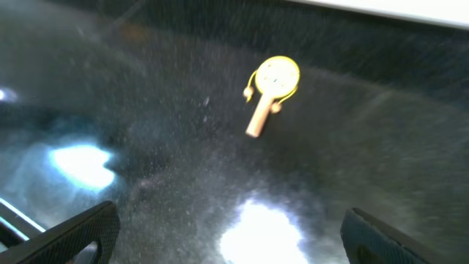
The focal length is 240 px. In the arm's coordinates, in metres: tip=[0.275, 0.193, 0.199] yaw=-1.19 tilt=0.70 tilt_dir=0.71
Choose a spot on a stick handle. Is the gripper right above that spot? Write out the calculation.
Stick handle: pixel (262, 109)
Where the gripper would land: (278, 187)
Error right in the image ≈ -0.016 m
Error up in the image ≈ 0.090 m
Image right, in the arm's axes = (cos(yaw), sin(yaw)) = (cos(-1.19), sin(-1.19)) = (0.372, -0.928)
Image up, in the arm's axes = (-sin(yaw), cos(yaw)) = (0.928, 0.372)
Move = error right × image right + error up × image up = -0.016 × (0.372, -0.928) + 0.090 × (0.928, 0.372) = (0.078, 0.048) m
New position = tip + move = (0.275, 0.193) + (0.078, 0.048) = (0.353, 0.241) m
Length of the move = √(0.078² + 0.048²) = 0.092 m
Lined up (within 0.02 m)? 0.092 ≥ 0.02, so no
